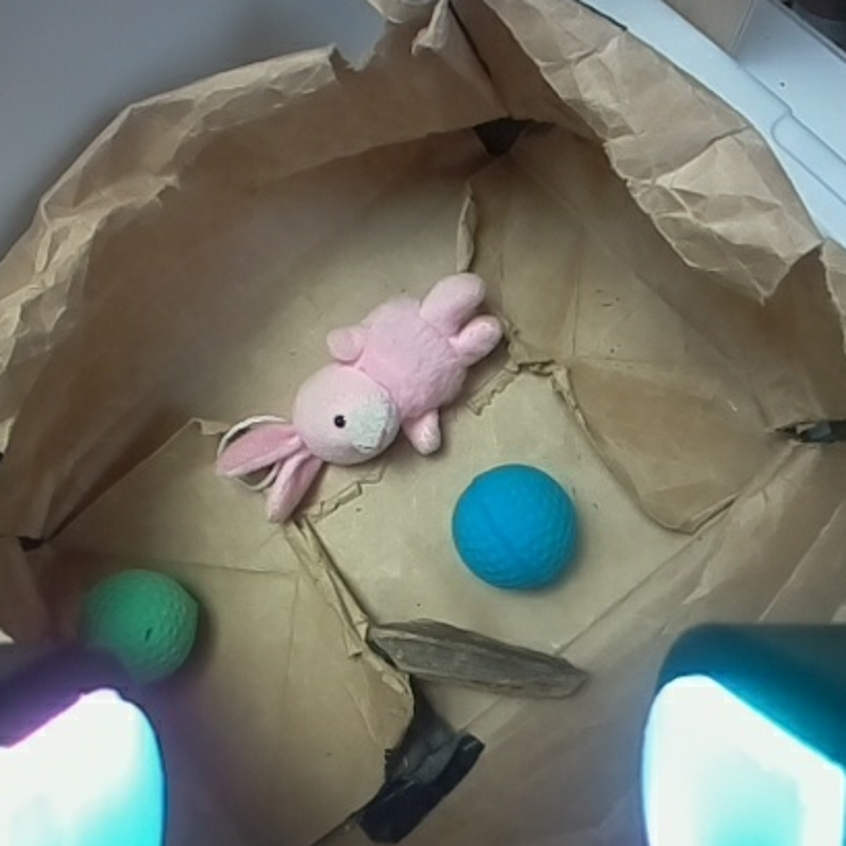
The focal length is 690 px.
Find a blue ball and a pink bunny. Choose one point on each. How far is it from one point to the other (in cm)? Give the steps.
Blue ball: pixel (514, 528), depth ≈ 20.8 cm
Pink bunny: pixel (379, 396), depth ≈ 22.5 cm
Offset in the image plane ≈ 5.8 cm
Depth offset = 22.5 - 20.8 = 1.7 cm
Distance = √(offset in the image plane² + depth offset²) = √(5.8² + 1.7²) = 6.0 cm
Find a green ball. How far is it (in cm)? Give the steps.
Pixel: (143, 621)
Edge pixels: (97, 584), (189, 658)
Size in pixels = √((189 - 97)² + (658 - 584)²) = 118 px
Physical size ≈ 4.2 cm
Distance = focal length × physical size / size in pixels = 690 × 4.2 / 118 = 24.6 cm
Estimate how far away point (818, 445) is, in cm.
20.3
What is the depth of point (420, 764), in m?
0.23
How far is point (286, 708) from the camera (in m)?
0.24
